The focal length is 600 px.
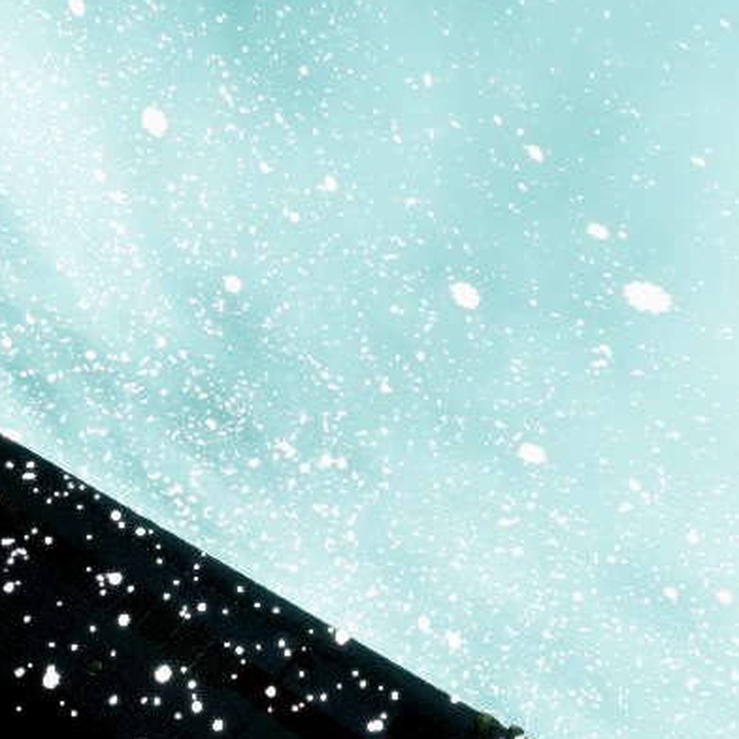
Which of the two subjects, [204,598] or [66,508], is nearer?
[204,598]

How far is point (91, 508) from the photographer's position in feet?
88.6

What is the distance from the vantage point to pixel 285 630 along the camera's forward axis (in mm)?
21592

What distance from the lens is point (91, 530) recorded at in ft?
85.7

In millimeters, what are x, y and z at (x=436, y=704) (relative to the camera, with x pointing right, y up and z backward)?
(2177, -10904, -19082)

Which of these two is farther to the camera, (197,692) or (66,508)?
(66,508)

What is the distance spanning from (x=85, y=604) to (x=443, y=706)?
14291 mm

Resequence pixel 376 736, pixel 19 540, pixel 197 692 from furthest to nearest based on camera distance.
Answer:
pixel 19 540 → pixel 197 692 → pixel 376 736

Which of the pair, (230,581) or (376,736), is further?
(230,581)

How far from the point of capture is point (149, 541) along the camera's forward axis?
25.3 metres

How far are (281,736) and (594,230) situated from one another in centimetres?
2002

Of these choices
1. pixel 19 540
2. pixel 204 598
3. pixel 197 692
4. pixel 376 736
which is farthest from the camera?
pixel 19 540

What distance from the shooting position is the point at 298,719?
63.7 ft

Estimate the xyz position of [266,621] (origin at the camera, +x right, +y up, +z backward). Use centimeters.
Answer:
(-375, -937, -2203)

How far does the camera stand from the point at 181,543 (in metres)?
25.0

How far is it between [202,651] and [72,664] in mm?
4684

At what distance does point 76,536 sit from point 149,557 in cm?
362

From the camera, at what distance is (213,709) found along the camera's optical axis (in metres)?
20.0

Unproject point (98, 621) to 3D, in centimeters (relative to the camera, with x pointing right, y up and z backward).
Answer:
(-1024, -969, -2296)

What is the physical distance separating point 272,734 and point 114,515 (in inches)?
500

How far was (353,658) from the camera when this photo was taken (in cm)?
2052

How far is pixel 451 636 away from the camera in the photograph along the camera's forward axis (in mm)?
7018

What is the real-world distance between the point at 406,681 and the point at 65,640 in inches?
506
